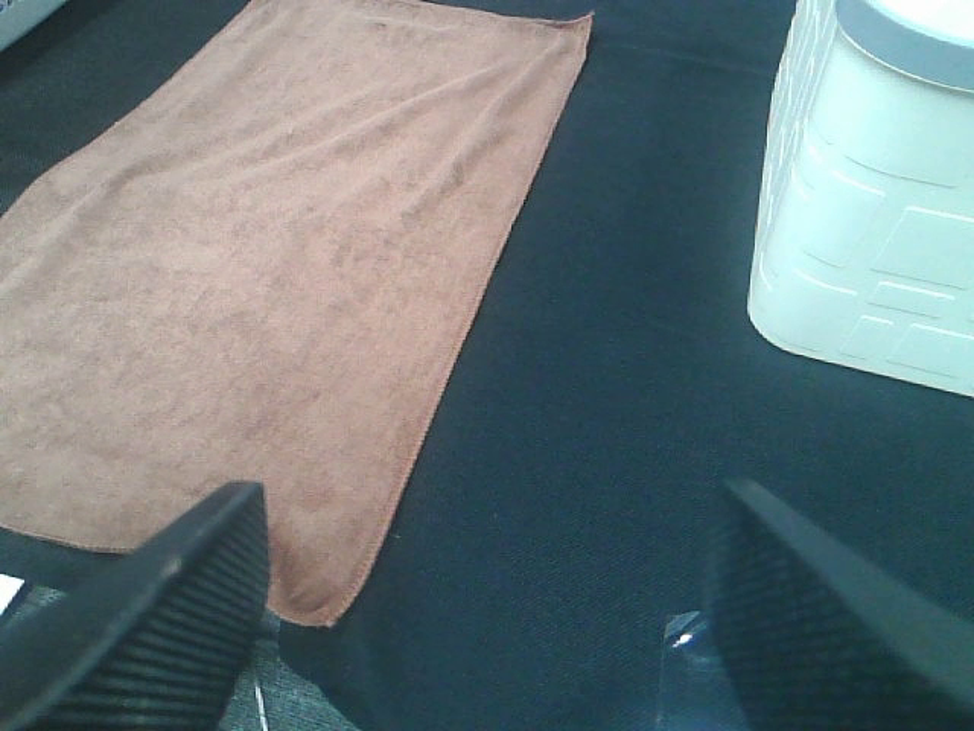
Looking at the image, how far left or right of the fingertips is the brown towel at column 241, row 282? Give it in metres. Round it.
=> Best guess: 0.15 metres left.
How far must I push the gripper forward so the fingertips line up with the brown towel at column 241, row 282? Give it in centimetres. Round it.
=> 37 centimetres along the approach axis.
